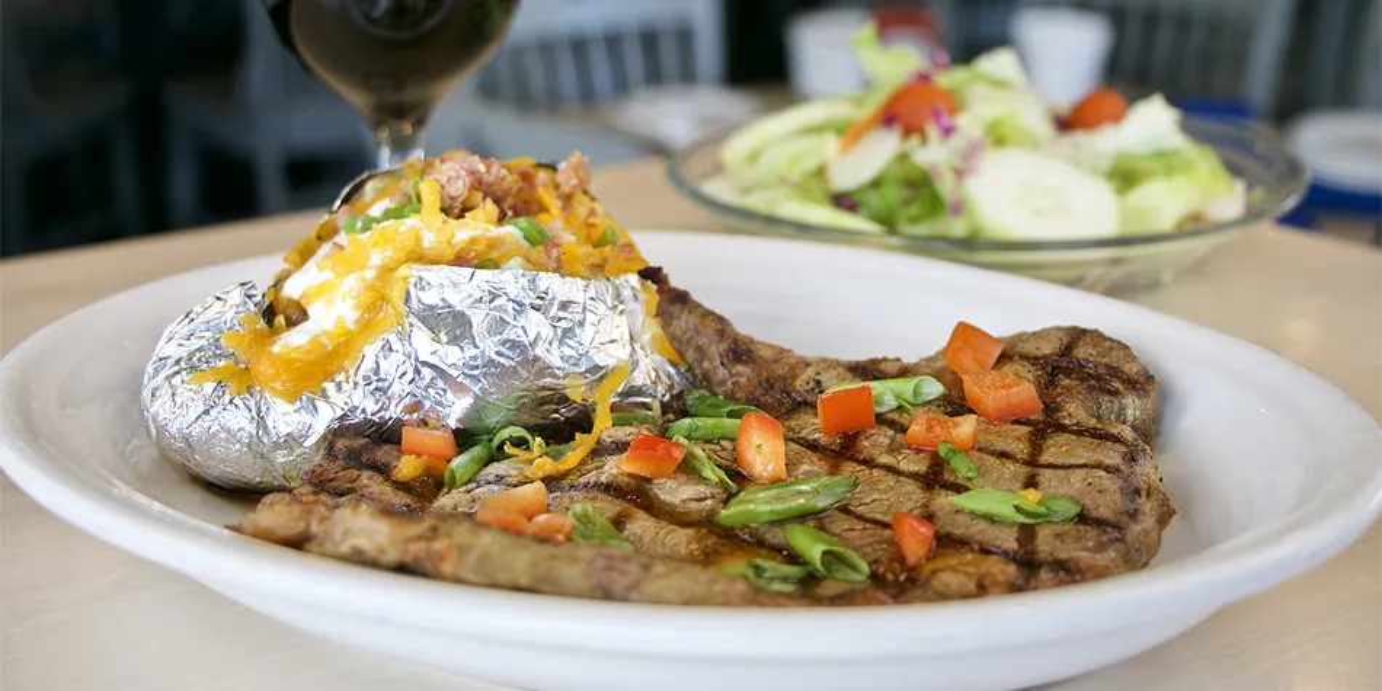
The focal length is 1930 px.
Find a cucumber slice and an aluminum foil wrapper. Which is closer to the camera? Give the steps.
Cucumber slice: pixel (1039, 198), depth ≈ 63.9 cm
Aluminum foil wrapper: pixel (409, 371), depth ≈ 46.2 cm
Comparison: 46.2 < 63.9
Answer: aluminum foil wrapper
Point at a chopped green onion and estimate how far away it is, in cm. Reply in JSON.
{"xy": [786, 501], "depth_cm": 41.2}
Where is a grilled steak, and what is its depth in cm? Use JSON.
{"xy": [880, 458], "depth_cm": 43.6}
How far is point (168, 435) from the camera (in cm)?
45.7
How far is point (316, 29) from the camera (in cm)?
55.0
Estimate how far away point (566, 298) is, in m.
0.469
